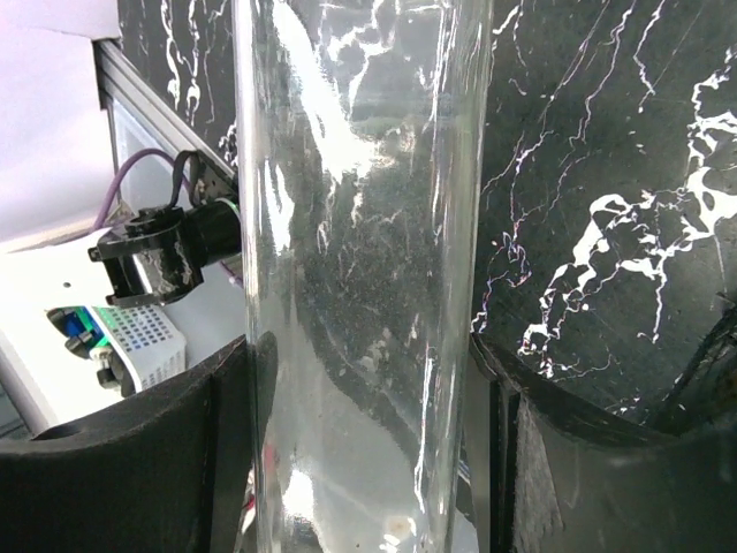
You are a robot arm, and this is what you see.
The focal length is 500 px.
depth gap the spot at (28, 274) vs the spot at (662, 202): 0.20 metres.
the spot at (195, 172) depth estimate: 0.58 metres.
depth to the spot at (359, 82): 0.10 metres.
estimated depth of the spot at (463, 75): 0.10 metres.
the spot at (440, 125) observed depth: 0.11 metres.
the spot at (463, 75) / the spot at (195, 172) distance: 0.53 metres.
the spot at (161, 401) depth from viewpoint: 0.09 metres.
